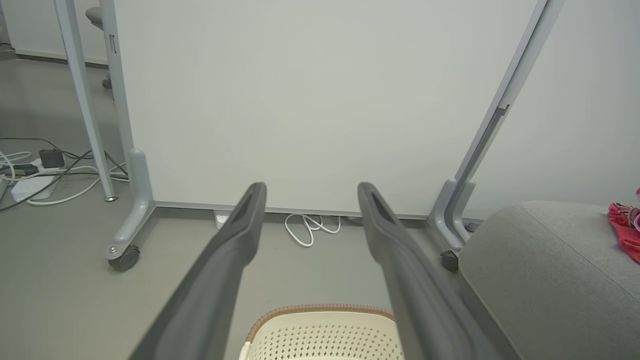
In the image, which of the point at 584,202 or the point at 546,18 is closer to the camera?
the point at 546,18

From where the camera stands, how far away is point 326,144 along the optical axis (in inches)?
27.55

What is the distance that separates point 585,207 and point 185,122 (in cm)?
98.0

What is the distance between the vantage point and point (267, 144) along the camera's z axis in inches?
26.64

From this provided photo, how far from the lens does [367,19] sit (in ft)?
1.822

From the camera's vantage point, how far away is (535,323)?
428 mm

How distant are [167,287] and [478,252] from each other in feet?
2.490

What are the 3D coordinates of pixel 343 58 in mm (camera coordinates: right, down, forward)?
(57, -278, 591)

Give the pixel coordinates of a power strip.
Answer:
(33,187)

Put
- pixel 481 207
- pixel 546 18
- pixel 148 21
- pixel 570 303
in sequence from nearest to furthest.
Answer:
1. pixel 570 303
2. pixel 148 21
3. pixel 546 18
4. pixel 481 207

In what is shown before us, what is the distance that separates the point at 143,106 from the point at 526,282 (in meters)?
0.923

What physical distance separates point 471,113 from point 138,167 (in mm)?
954

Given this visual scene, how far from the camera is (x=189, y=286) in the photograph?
0.202 ft

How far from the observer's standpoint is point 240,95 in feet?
1.976

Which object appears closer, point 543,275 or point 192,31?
point 543,275

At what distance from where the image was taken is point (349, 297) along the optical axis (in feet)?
2.103

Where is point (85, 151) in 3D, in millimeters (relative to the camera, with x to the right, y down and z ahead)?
(-1034, -91, 1035)

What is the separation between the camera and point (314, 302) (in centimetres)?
61.2
